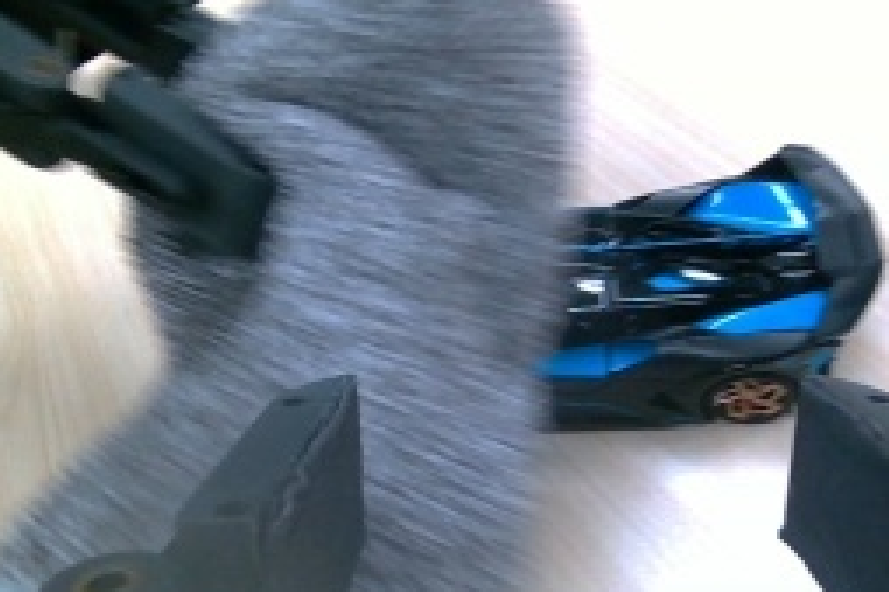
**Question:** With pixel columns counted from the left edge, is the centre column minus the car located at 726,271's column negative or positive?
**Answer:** negative

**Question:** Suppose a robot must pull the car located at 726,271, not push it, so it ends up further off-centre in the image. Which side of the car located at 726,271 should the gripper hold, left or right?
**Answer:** right

